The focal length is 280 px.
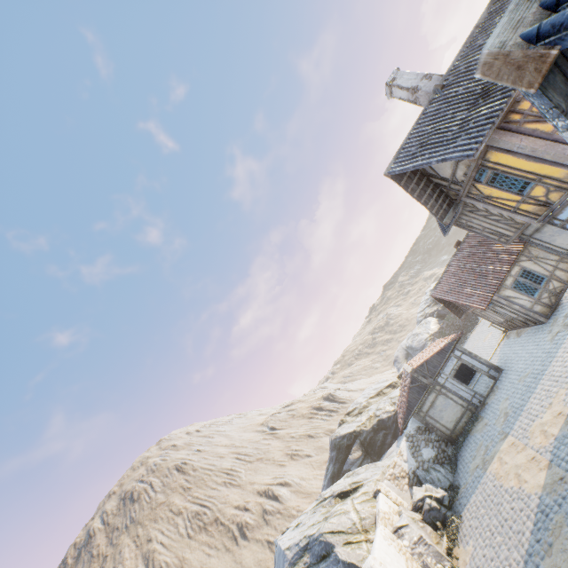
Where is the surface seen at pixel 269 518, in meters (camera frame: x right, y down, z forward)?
(-2.08, 33.27, 40.25)

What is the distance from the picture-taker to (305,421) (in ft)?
203

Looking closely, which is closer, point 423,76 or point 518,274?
point 423,76

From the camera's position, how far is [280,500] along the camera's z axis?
42.2 meters

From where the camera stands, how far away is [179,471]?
205 ft

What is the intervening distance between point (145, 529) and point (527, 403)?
219ft

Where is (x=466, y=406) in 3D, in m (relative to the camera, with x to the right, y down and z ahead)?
(11.96, 8.00, 18.62)

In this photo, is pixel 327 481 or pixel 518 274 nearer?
pixel 518 274

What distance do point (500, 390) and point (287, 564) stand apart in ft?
52.3

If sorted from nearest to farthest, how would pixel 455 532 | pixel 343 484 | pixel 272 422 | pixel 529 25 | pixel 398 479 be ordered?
pixel 529 25 < pixel 455 532 < pixel 398 479 < pixel 343 484 < pixel 272 422

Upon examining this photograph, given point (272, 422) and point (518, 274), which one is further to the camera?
point (272, 422)

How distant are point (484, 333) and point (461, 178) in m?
22.9

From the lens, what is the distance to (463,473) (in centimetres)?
1547

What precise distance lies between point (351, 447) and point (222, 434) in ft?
179

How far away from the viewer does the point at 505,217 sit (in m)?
13.6

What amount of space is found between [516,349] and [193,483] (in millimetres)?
62306

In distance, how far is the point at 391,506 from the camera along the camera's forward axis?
14.9 meters

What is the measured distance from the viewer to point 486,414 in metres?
17.0

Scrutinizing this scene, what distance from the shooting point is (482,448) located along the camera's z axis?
15.1 meters

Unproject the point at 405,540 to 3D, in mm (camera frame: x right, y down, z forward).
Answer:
(5305, 11213, 12438)

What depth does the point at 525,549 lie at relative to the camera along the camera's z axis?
881 cm

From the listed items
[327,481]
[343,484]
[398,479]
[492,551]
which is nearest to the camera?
[492,551]

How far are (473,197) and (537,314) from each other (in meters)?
9.74
